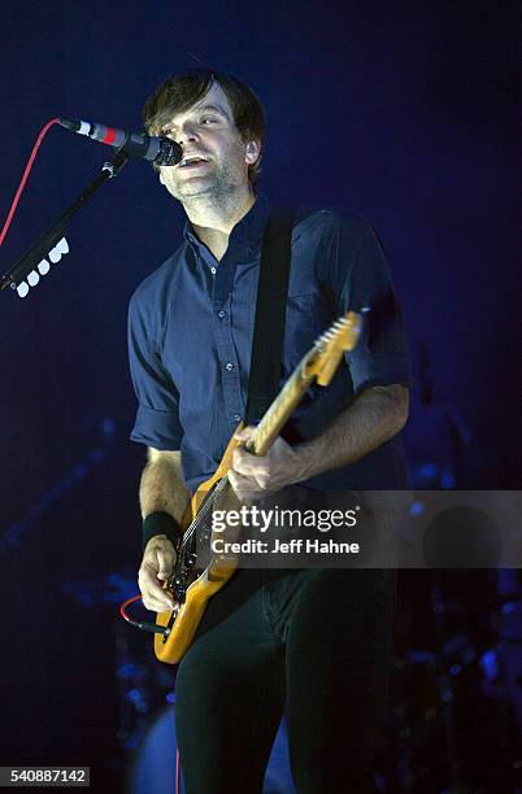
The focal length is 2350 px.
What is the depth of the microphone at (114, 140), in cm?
384.3
